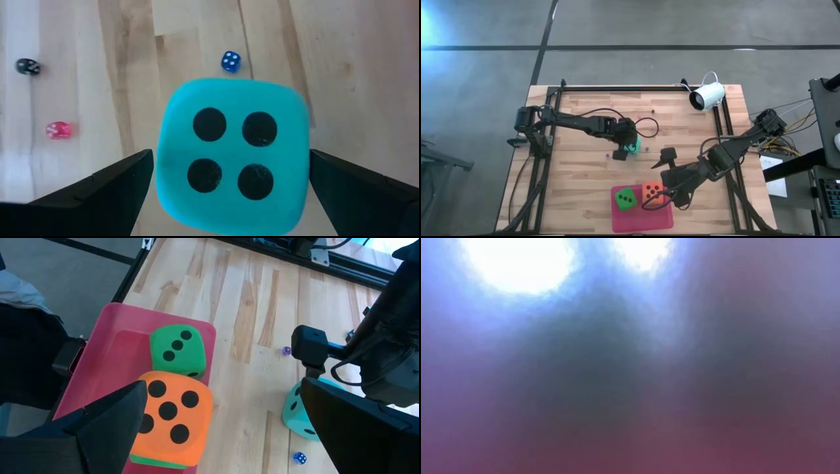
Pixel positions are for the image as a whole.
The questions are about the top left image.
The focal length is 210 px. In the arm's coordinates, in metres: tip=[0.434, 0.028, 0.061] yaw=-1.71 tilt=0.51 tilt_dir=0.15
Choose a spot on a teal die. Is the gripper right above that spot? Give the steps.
Teal die: at (230, 156)
Going straight down, the gripper lands at: (230, 157)
Offset right in the image: about 0.001 m
Offset up in the image: about 0.001 m
Image right, in the arm's axes = (cos(yaw), sin(yaw)) = (cos(-1.71), sin(-1.71)) = (-0.139, -0.990)
Image up, in the arm's axes = (-sin(yaw), cos(yaw)) = (0.990, -0.139)
Move = offset right * image right + offset up * image up = 0.001 * (-0.139, -0.990) + 0.001 * (0.990, -0.139) = (0.001, -0.001) m
Target = tip + move = (0.434, 0.028) + (0.001, -0.001) = (0.435, 0.027) m
Length of the move = sqrt(0.001^2 + (-0.001)^2) = 0.001 m
Lined up (within 0.02 m)? 0.001 < 0.02, so yes
